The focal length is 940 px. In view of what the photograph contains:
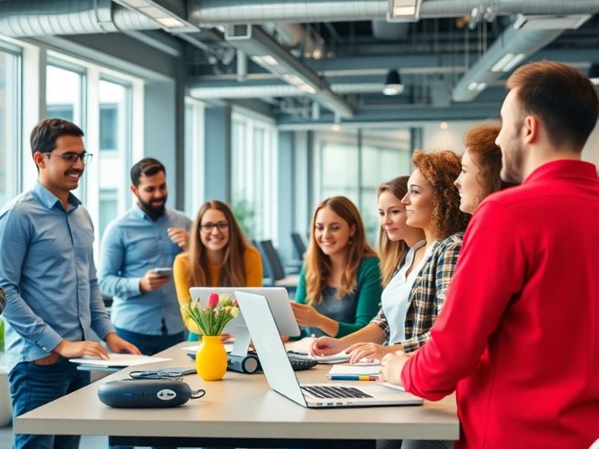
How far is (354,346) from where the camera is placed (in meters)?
3.01

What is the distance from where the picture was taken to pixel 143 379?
8.48 feet

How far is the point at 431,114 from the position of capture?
49.4ft

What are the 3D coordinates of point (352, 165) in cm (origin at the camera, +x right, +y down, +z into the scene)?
(99, -111, 1771)

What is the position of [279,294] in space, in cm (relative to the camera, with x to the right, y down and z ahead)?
(-7, 23, 311)

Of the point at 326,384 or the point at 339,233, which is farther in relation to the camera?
the point at 339,233

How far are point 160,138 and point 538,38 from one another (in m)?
4.48

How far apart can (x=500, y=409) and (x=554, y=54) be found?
8907mm

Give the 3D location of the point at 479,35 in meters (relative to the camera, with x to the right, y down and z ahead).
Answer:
(2.09, -2.20, 11.02)

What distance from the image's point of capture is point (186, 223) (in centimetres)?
537

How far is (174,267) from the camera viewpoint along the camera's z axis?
4503mm

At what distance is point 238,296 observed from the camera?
268 centimetres

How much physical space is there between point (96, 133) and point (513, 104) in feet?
24.4

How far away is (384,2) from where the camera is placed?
5806 millimetres

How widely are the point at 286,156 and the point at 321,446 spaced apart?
15.1 meters

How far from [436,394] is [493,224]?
0.42m

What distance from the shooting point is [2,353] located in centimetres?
631

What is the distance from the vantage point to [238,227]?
15.0 ft

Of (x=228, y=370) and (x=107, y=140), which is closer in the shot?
(x=228, y=370)

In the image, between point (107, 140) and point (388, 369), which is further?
point (107, 140)

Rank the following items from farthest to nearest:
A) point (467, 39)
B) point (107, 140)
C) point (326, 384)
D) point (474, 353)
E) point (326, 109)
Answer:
1. point (326, 109)
2. point (467, 39)
3. point (107, 140)
4. point (326, 384)
5. point (474, 353)

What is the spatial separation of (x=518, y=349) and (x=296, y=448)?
0.68 m

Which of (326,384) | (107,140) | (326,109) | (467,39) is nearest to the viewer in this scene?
(326,384)
